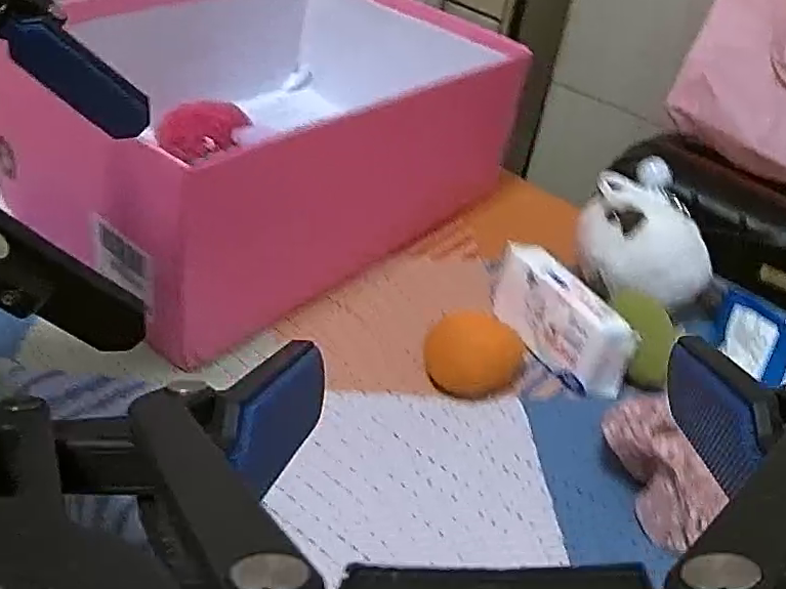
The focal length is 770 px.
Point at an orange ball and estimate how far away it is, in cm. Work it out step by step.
Location: (473, 356)
Endpoints: (425, 345), (521, 364)
Size in pixels = √((521 - 425)² + (364 - 345)²) = 98 px
True size ≈ 4.7 cm
Depth = focal length × true size / size in pixels = 770 × 4.7 / 98 = 36.9 cm
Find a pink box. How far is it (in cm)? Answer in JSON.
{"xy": [382, 107], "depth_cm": 37.2}
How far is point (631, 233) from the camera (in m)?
0.42
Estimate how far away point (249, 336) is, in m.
0.36
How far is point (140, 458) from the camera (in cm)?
7.8
